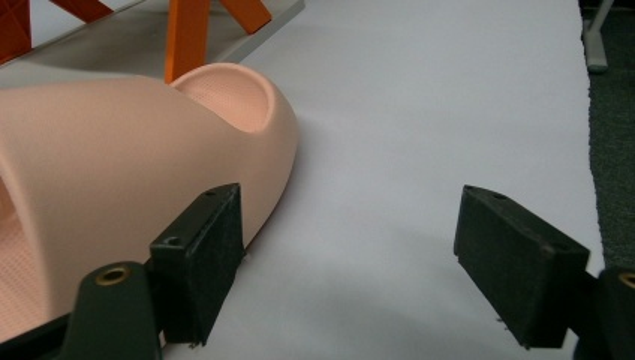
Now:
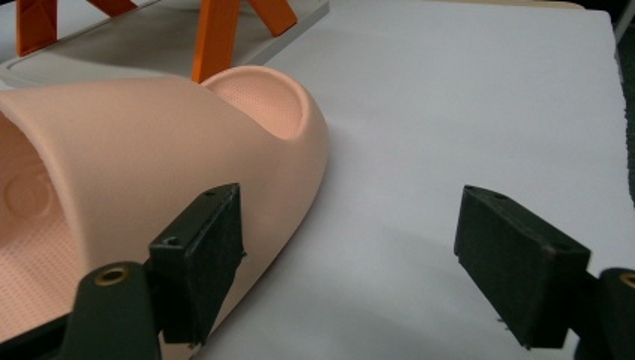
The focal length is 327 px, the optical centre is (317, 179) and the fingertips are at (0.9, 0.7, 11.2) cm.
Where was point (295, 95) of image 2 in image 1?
[263, 90]
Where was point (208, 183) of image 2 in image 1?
[169, 178]
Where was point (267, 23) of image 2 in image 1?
[240, 21]
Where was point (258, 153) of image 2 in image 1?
[222, 148]
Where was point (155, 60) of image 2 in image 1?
[129, 64]
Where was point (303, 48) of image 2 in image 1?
[278, 45]
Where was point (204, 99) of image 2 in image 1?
[168, 97]
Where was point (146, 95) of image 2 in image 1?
[104, 94]
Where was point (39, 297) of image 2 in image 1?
[11, 302]
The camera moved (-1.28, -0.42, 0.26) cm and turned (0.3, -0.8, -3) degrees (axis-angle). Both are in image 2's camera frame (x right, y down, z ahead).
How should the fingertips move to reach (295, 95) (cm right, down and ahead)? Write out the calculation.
In image 1: (263, 90)
Lens distortion: small
With the camera's turn undone = (263, 90) rotated by (-0.3, 0.8, 3) degrees = (272, 89)
Shift in x = 272 - 295 = -23 px
Pixels from centre = 272 - 317 = -45 px
Depth = (focal length × move right - pixels from centre × move ahead) / shift = (327 × (-1.28) - (-45) × 0.26) / (-23) = (-418.56 - (-11.7)) / (-23) = -406.86 / (-23) = 17.7 cm
Right of the camera = (x - centre x) × depth / focal length = (295 - 317) × 17.7 / 327 = -1.2 cm
Down from the camera = (y - centre y) × depth / focal length = (95 - 179) × 17.7 / 327 = -4.5 cm
Offset = (right, down, depth) - fingertips = (-1.2, -4.5, 17.7) - (0.9, 0.7, 11.2) = (-2.1, -5.2, 6.5) cm
Between the fingers? no
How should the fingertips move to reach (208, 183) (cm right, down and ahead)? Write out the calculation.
In image 1: (169, 178)
Lens distortion: small
With the camera's turn undone = (169, 178) rotated by (-0.3, 0.8, 3) degrees = (175, 172)
Shift in x = 175 - 208 = -33 px
Pixels from centre = 175 - 317 = -142 px
Depth = (focal length × move right - pixels from centre × move ahead) / shift = (327 × (-1.28) - (-142) × 0.26) / (-33) = (-418.56 - (-36.92)) / (-33) = -381.64 / (-33) = 11.6 cm
Right of the camera = (x - centre x) × depth / focal length = (208 - 317) × 11.6 / 327 = -3.9 cm
Down from the camera = (y - centre y) × depth / focal length = (183 - 179) × 11.6 / 327 = 0.1 cm
Offset = (right, down, depth) - fingertips = (-3.9, 0.1, 11.6) - (0.9, 0.7, 11.2) = (-4.8, -0.6, 0.4) cm
Between the fingers? maybe
